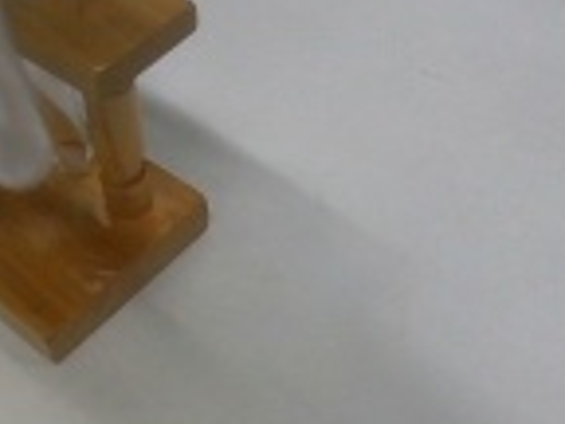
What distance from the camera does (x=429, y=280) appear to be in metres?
0.263

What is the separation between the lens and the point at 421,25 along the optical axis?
0.345 meters

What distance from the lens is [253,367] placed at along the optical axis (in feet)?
0.789

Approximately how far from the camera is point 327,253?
26.8 centimetres

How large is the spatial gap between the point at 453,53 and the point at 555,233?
0.296 ft

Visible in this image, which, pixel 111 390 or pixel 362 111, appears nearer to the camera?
pixel 111 390

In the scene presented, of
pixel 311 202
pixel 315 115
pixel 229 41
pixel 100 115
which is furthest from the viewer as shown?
pixel 229 41

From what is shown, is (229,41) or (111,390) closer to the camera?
(111,390)

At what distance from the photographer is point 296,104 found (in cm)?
31.3

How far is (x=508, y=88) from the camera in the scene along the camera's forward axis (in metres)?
0.322

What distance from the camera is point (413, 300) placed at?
25.8 cm

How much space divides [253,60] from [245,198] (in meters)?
0.070

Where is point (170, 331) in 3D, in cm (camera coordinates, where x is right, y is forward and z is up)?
(-3.3, 24.7, -3.5)

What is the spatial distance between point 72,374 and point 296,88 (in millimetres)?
139

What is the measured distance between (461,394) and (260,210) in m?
0.086

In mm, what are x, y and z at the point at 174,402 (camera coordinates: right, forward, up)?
(-30, 232, -53)

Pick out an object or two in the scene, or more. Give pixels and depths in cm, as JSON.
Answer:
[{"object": "wooden rack", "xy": [45, 237], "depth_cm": 25.0}]

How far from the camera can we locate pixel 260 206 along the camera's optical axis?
0.281m
